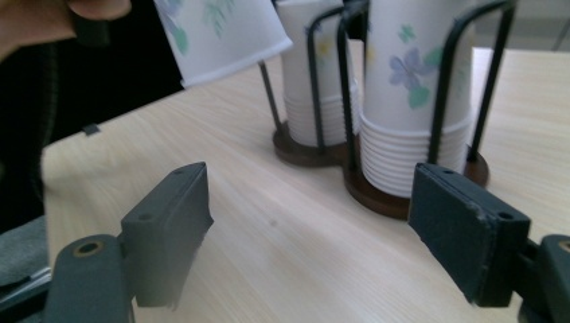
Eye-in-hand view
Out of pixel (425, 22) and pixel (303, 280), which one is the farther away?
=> pixel (303, 280)
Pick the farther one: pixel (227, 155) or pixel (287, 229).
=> pixel (227, 155)
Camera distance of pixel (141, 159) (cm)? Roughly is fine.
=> 35 centimeters
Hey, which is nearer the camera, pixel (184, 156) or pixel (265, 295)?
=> pixel (265, 295)
